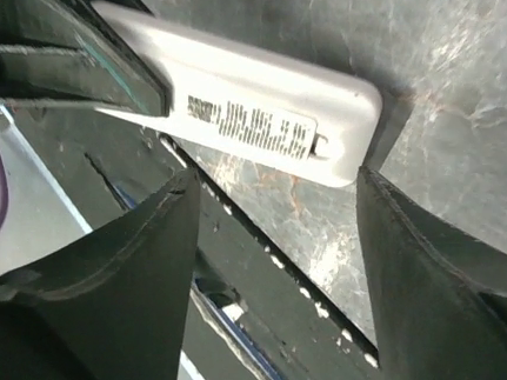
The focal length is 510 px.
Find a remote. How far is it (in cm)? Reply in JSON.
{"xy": [251, 111], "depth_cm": 20.1}
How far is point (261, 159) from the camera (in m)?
0.21
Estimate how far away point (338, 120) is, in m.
0.20
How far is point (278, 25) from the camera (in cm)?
24.2
